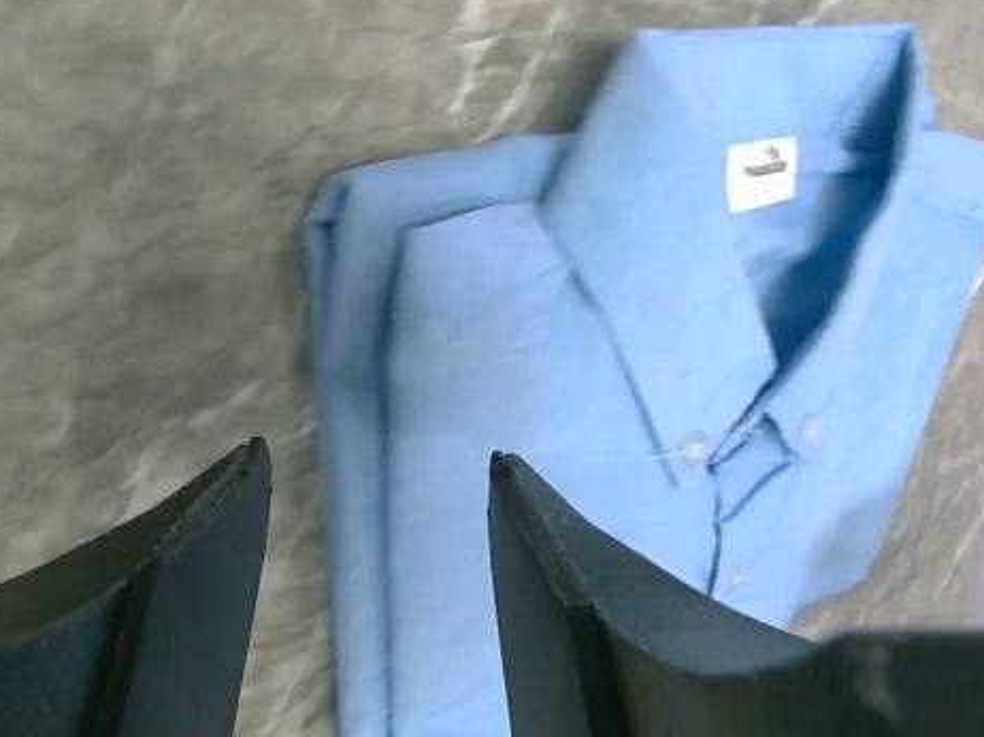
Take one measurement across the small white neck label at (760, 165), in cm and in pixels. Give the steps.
Physical size ≈ 1.8 cm
Edge pixels: (757, 143), (767, 204)
Size in pixels = √((767 − 757)² + (204 − 143)²) = 62 px
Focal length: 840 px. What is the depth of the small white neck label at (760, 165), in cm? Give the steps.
Depth = focal length × physical size / size in pixels = 840 × 1.8 / 62 = 24.4 cm
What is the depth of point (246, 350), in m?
0.195
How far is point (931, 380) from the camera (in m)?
0.344
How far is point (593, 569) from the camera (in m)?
0.091
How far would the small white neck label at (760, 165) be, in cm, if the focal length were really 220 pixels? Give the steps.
Depth = focal length × physical size / size in pixels = 220 × 1.8 / 62 = 6.4 cm
